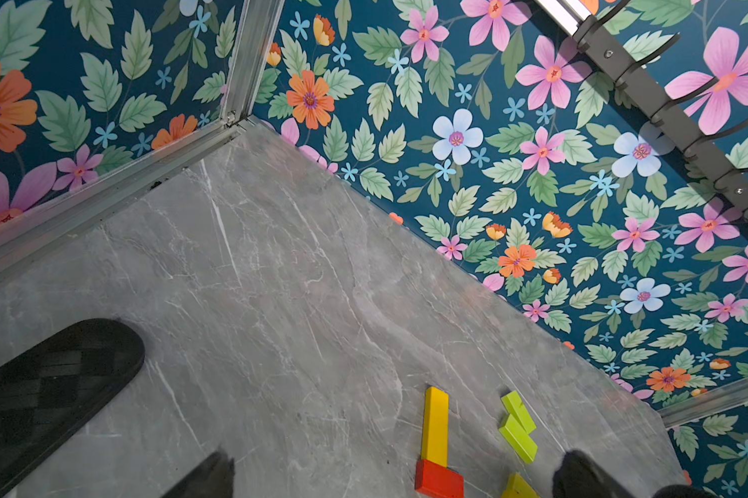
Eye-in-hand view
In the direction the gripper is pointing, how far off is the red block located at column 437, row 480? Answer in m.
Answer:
0.177
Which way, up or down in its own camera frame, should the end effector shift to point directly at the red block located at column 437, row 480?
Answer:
down
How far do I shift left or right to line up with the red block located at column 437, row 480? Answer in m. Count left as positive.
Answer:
-0.037
